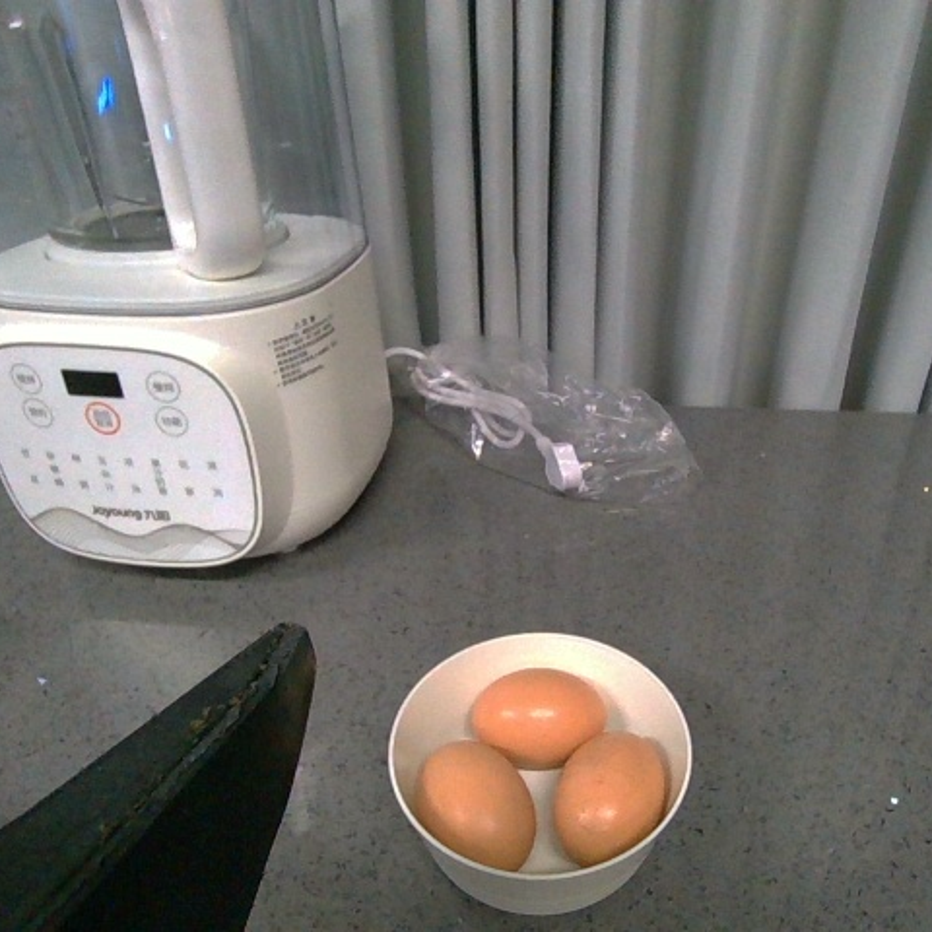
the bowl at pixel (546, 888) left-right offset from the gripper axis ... left by 0.4in
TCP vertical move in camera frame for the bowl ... down
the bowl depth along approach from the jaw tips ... 3.1in
